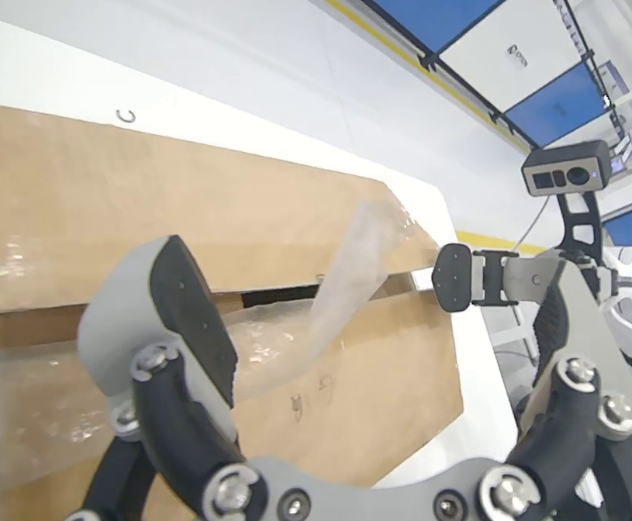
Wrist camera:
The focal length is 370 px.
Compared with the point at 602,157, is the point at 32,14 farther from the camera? Yes.
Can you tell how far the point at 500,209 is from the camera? Approximately 2878 millimetres.
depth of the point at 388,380 Approximately 265 millimetres.
